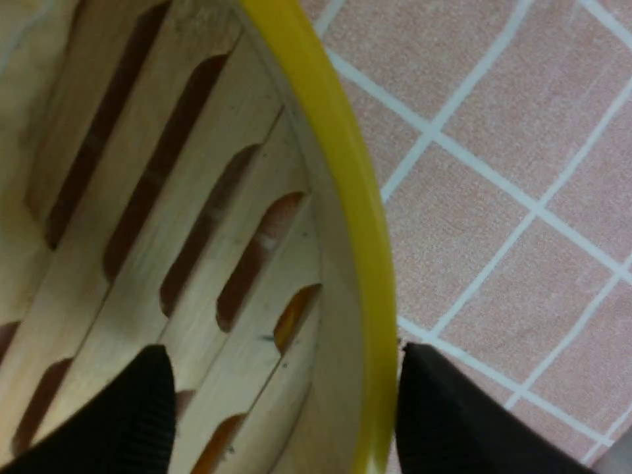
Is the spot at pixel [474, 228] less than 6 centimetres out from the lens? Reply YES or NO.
NO.
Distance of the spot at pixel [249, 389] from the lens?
Approximately 14.1 centimetres.
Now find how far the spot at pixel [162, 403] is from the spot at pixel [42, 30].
Approximately 6.7 centimetres.
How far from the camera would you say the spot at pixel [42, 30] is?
Approximately 9.9 centimetres.
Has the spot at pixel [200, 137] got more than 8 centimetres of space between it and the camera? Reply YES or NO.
YES.
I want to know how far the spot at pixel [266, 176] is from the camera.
Approximately 12.3 centimetres.
